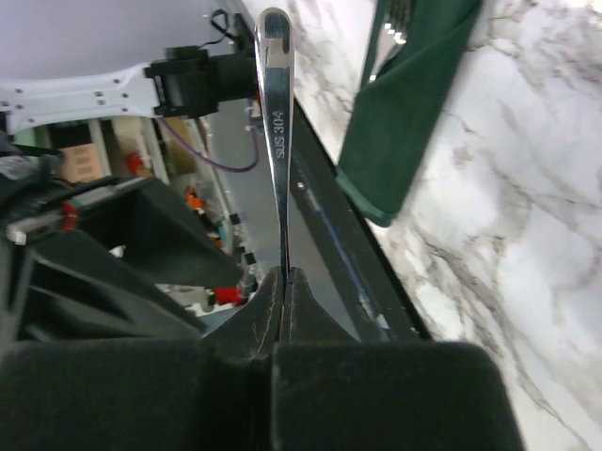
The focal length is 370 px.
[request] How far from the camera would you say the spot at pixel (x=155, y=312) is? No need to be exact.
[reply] Roughly 16 cm from the viewpoint.
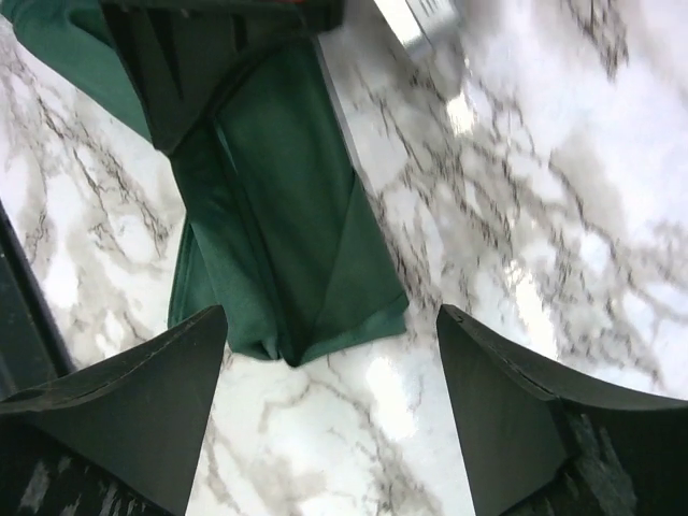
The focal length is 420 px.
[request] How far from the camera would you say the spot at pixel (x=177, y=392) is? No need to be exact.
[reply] Roughly 11 cm from the viewpoint.
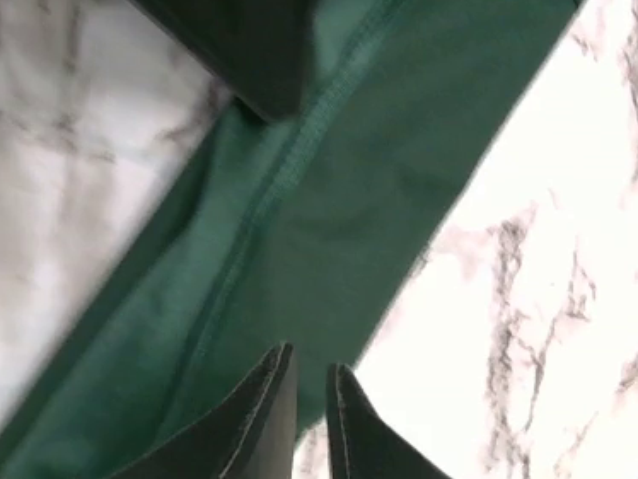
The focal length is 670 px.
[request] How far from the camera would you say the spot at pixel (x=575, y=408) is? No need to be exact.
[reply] Roughly 27 cm from the viewpoint.
